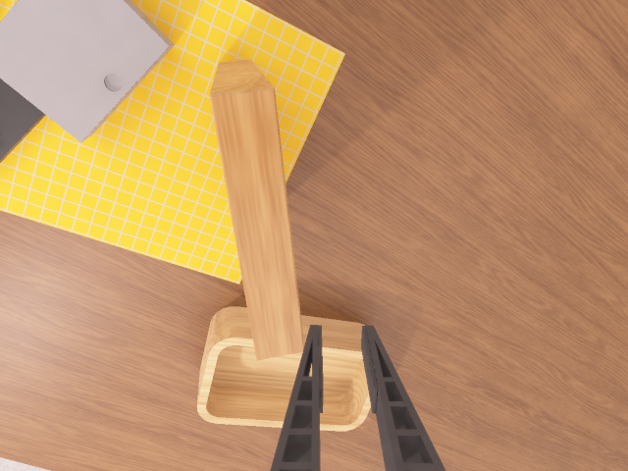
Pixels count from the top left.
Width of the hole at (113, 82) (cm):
1.3
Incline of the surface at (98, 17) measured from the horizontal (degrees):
0
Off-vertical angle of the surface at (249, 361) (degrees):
90
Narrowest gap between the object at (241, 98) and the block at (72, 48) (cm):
3.6
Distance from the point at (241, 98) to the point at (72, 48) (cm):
21.2
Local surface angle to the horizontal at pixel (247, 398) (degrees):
90
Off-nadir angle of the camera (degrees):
27
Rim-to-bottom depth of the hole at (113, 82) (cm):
0.3
